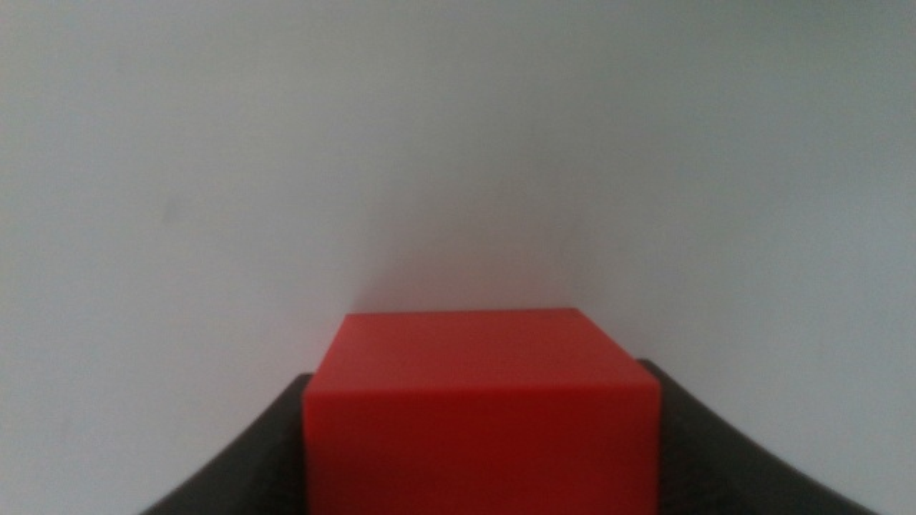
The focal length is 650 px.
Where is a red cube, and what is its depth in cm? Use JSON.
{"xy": [481, 409], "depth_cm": 9.5}
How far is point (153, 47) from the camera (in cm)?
13.1
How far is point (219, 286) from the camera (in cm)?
13.8
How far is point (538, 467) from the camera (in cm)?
9.7
